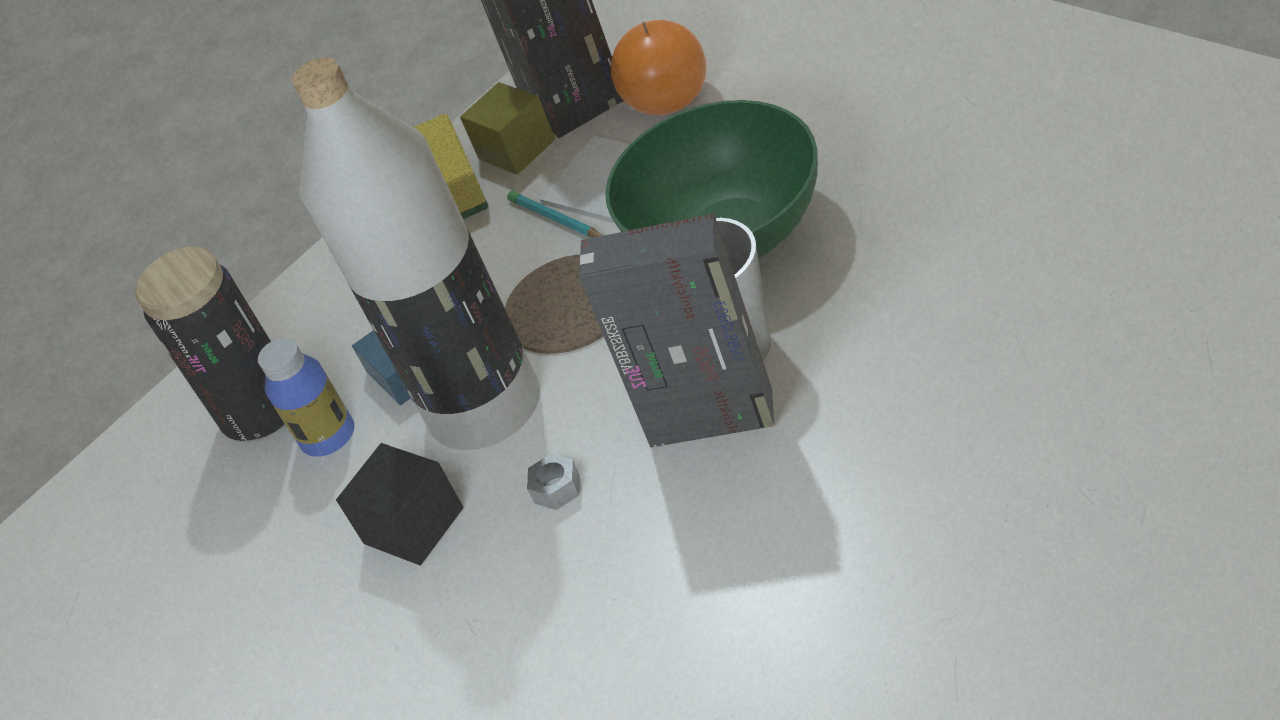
So how far is the jar near [210, 338] from the block near [400, 503]? Reply in plain English.
Answer: A straight line from the jar near [210, 338] to the block near [400, 503] would be 0.7 feet long.
Am I right that the point at [162, 121] is closer to the camera than the point at [453, 319], or not? Yes or no?
Answer: No
From the camera, how far is the pencil near [552, 214]? Reply in plain English.
Answer: The depth of the pencil near [552, 214] is 4.6 feet.
Pick the farther one: the block near [400, 503] or the point at [695, 90]. Reply in plain English.
Answer: Depth comparison of the block near [400, 503] and the point at [695, 90]: the farther is the point at [695, 90].
